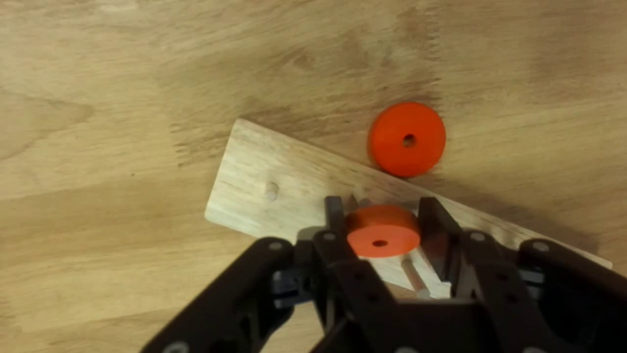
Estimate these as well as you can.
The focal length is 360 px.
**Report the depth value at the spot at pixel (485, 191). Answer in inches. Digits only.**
7.6

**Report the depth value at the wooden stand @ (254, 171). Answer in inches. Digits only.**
7.2

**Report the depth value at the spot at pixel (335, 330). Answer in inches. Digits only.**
3.4

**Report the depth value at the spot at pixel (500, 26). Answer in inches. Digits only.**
6.8

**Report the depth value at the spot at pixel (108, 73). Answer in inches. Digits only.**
6.7

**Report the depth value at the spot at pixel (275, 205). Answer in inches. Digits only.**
7.4

